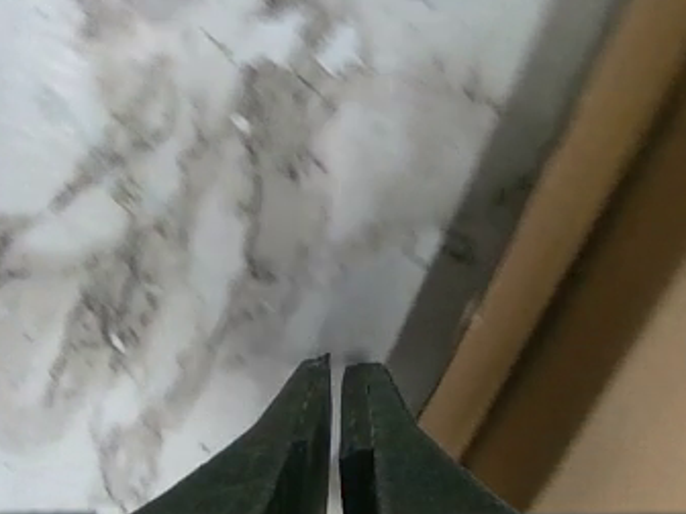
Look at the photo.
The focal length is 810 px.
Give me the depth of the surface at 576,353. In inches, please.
about 5.8 in

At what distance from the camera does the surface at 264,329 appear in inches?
about 6.0 in

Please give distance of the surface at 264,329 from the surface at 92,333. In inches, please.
about 1.3 in

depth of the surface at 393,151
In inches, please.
about 5.4 in

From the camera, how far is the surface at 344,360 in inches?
about 6.2 in

